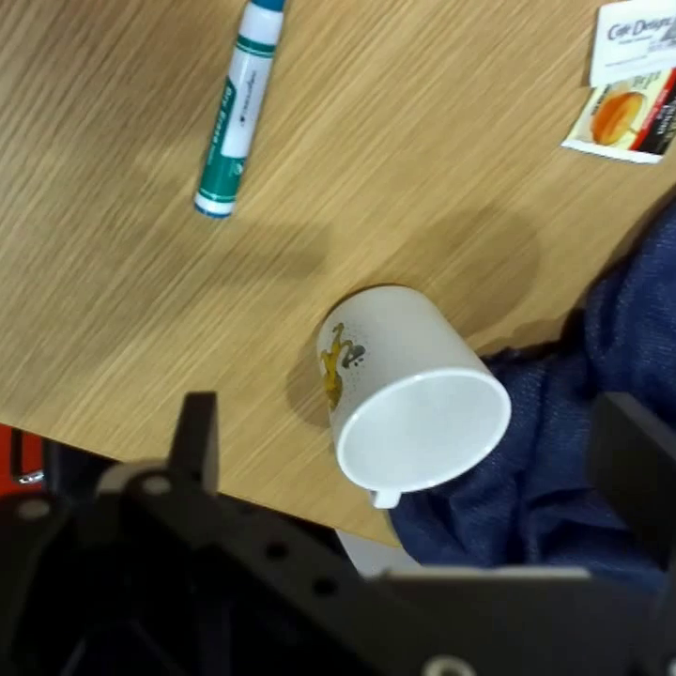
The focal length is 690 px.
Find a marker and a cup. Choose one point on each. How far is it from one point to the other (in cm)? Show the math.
Marker: pixel (260, 29), depth ~ 28.6 cm
Cup: pixel (419, 400), depth ~ 37.9 cm
Gap in the image plane ~ 18.3 cm
Depth gap = 37.9 - 28.6 = 9.3 cm
Total distance = sqrt(gap in the image plane**2 + depth gap**2) = sqrt(18.3**2 + 9.3**2) = 20.5 cm
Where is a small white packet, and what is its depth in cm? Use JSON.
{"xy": [648, 29], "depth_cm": 33.0}
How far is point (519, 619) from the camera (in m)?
0.09
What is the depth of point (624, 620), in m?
0.09
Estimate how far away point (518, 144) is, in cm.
36.1
